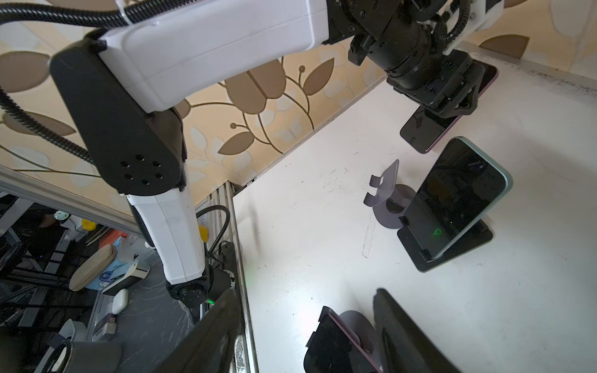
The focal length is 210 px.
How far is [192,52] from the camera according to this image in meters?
0.174

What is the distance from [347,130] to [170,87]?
421 millimetres

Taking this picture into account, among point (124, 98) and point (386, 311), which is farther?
point (124, 98)

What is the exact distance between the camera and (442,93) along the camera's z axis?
258 millimetres

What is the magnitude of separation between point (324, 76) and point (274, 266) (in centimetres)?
46.3

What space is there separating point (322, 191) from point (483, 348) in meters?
0.334

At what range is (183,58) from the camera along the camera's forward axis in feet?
0.573

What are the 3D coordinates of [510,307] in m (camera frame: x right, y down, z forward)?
(0.258, 0.147, 0.261)

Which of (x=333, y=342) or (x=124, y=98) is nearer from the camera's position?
(x=124, y=98)

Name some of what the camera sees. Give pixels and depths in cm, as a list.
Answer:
- green-edged phone (452, 200): 23.9 cm
- flat black stand (468, 245): 30.5 cm

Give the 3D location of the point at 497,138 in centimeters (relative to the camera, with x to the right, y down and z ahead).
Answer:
(33.3, -7.0, 35.9)

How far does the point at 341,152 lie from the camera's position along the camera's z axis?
0.510 meters

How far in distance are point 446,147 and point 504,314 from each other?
0.693ft

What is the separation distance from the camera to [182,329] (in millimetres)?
481

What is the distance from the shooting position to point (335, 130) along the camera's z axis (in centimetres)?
55.5

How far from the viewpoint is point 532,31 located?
1.181 feet

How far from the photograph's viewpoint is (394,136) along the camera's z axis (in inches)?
18.13

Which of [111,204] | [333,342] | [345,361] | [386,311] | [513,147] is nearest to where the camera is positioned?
[386,311]
